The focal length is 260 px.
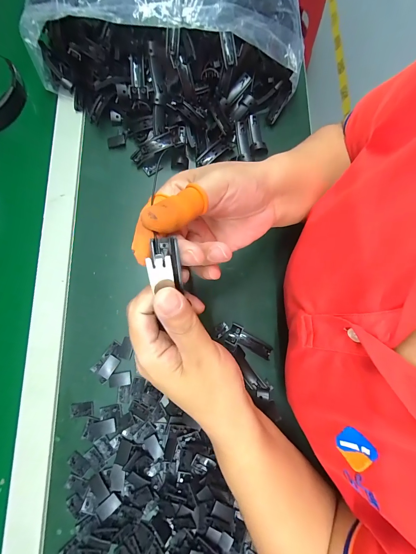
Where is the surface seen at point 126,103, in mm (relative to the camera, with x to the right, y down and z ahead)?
(-114, -243, 366)

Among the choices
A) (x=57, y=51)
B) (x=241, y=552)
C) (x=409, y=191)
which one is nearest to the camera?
(x=409, y=191)

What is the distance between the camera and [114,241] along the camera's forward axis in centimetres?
36.6

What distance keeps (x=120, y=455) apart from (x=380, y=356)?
29.5cm

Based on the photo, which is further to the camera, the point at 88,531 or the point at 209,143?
the point at 209,143

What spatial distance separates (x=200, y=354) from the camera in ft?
0.569

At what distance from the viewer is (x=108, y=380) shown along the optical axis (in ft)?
1.047

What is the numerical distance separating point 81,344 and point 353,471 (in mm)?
301

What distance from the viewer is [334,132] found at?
0.308 meters

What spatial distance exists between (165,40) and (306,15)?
4.062 ft

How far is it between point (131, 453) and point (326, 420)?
22.4 cm

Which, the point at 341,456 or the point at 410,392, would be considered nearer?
the point at 410,392

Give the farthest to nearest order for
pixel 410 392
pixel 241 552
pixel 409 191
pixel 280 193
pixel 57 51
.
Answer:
pixel 57 51 > pixel 241 552 > pixel 280 193 > pixel 409 191 > pixel 410 392

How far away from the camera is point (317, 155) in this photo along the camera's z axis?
0.272m

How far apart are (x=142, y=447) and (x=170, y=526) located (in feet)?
0.293

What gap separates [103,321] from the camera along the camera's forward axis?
338 millimetres

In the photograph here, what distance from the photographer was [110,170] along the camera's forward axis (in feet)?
1.257

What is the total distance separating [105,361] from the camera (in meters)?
0.324

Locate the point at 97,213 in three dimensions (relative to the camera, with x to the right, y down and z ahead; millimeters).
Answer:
(-157, -89, 370)

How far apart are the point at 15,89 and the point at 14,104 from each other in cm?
2.0

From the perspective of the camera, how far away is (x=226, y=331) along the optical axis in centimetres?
33.6

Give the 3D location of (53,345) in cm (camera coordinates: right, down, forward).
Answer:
(-19.5, 8.7, 32.9)

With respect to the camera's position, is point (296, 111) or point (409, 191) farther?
point (296, 111)
